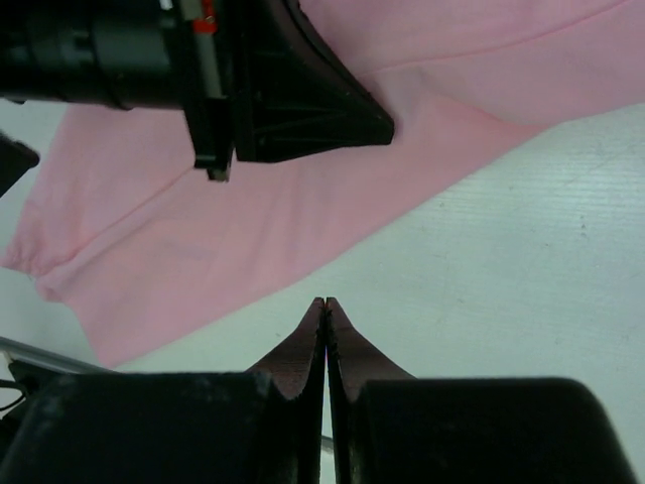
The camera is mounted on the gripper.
[request] the depth at pixel (511, 246)?
A. 70 centimeters
B. 41 centimeters
C. 24 centimeters
D. 14 centimeters
[reply] C
[request] what is distance of pixel (362, 307) to the camera
A. 30 centimeters
B. 18 centimeters
[reply] A
[request] By what amount is pixel (192, 170) deeper than pixel (374, 128)?
A. 20 centimeters
B. 5 centimeters
C. 8 centimeters
D. 13 centimeters
[reply] C
[request] What's the depth of pixel (390, 432) in this frame?
A. 2 centimeters
B. 3 centimeters
C. 5 centimeters
D. 1 centimeter
[reply] B
[request] Which has the larger distance to the camera, pixel (434, 352) or pixel (262, 131)?
A. pixel (262, 131)
B. pixel (434, 352)
[reply] B
